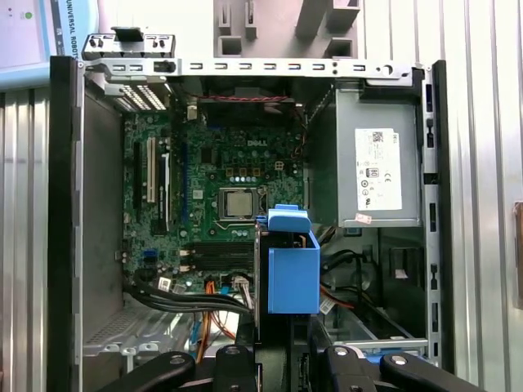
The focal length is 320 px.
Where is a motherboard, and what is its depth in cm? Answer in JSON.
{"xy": [200, 181], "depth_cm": 43.8}
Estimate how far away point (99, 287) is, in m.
0.368
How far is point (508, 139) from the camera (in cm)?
47.7
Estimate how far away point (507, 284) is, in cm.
47.0
